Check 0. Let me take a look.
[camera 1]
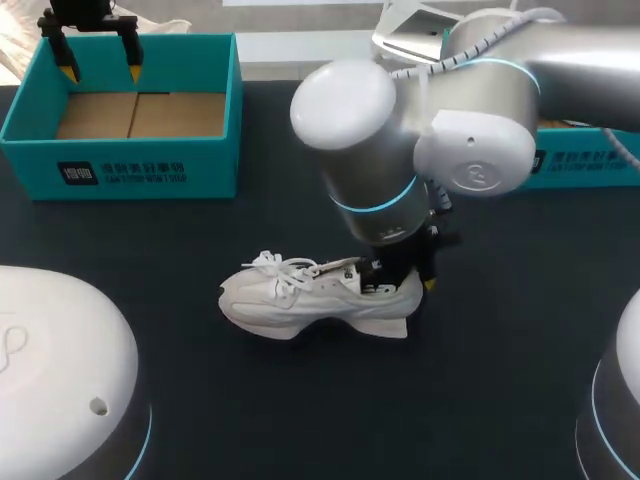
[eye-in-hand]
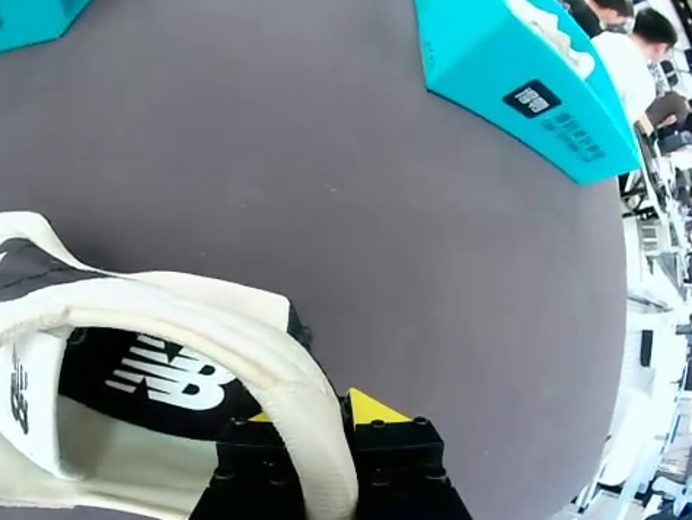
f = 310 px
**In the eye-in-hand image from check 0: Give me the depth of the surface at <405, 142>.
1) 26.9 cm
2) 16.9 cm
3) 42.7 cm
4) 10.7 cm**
1

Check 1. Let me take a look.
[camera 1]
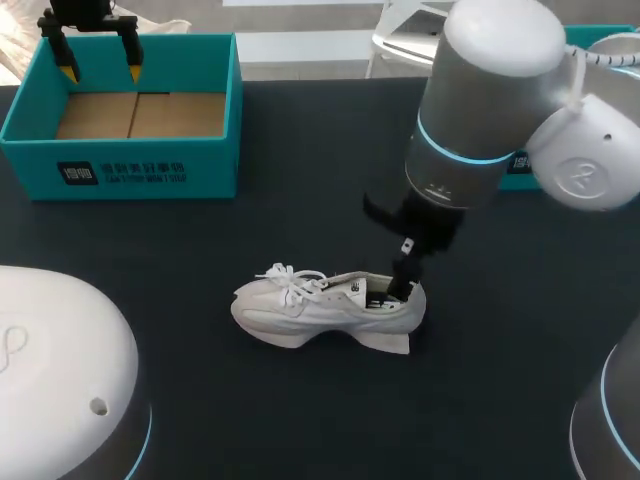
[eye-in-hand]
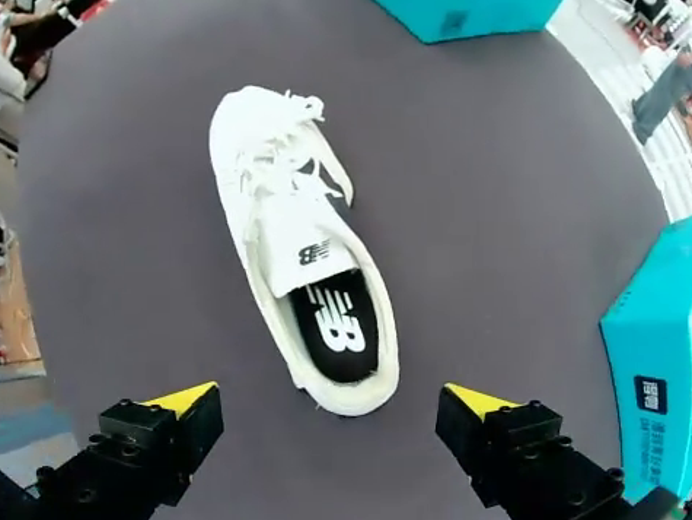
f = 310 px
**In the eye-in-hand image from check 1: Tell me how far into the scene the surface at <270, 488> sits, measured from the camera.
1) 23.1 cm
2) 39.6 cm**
1

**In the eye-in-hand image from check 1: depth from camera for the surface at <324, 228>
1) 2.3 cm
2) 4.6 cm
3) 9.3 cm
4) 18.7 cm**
4

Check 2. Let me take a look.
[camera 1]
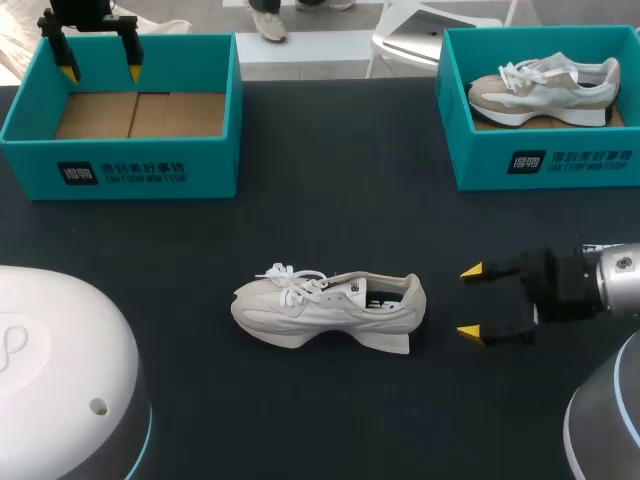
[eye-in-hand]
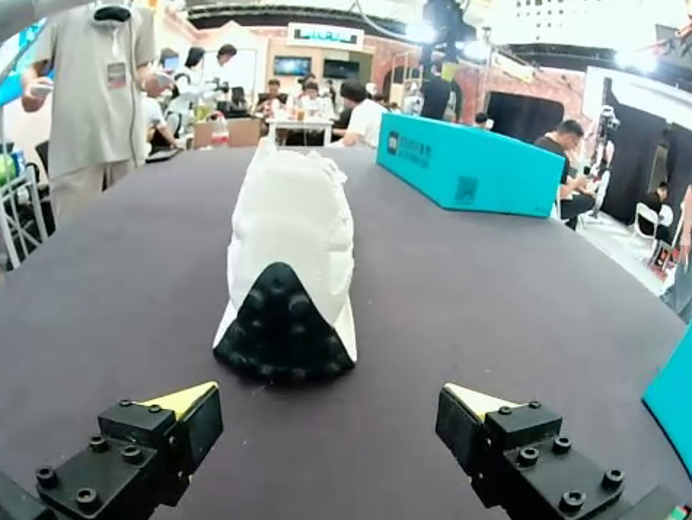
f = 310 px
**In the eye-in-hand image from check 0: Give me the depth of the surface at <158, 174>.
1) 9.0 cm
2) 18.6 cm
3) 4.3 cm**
2

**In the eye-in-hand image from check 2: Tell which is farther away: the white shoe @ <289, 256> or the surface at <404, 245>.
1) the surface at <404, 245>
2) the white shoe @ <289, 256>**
1

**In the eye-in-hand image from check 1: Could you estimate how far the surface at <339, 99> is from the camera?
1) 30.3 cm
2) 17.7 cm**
1

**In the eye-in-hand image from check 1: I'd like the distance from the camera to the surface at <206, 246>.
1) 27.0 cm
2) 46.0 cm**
1

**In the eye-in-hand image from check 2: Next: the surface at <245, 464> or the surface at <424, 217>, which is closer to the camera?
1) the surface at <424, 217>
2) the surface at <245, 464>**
2

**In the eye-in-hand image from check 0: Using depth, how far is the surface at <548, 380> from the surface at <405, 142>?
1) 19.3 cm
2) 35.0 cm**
2

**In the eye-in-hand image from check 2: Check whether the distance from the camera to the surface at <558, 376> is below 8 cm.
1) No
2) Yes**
1

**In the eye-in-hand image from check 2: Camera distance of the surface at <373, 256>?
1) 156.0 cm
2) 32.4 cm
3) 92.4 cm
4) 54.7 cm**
2

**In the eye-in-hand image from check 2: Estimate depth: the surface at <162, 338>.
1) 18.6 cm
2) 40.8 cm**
1

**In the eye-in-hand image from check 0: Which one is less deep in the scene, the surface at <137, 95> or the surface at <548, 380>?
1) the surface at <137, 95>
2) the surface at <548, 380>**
1

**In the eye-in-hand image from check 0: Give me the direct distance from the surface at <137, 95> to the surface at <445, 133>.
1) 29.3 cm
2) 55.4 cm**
1

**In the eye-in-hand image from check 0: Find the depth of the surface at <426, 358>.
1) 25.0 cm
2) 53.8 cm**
1

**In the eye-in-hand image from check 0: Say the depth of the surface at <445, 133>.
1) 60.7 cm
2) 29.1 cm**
2

